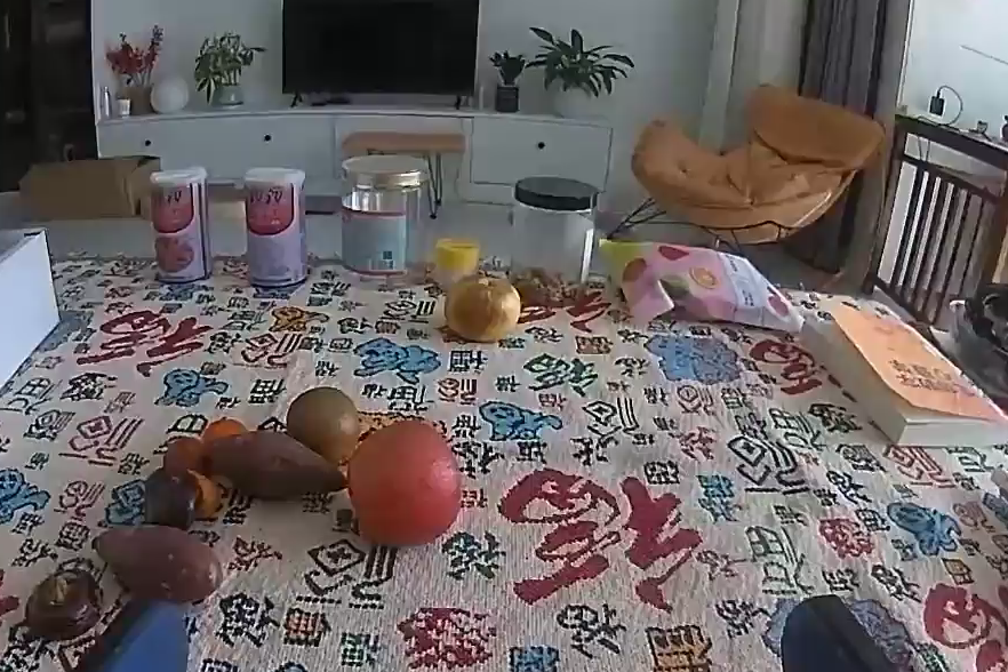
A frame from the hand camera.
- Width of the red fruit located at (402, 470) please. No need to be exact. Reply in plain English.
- The width across the red fruit located at (402, 470) works out to 2 inches.
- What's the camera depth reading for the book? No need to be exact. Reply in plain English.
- The distance between the camera and the book comes out to 20 inches.
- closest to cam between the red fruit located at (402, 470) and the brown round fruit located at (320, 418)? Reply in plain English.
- Depth-wise, of the red fruit located at (402, 470) and the brown round fruit located at (320, 418), the nearer is the red fruit.
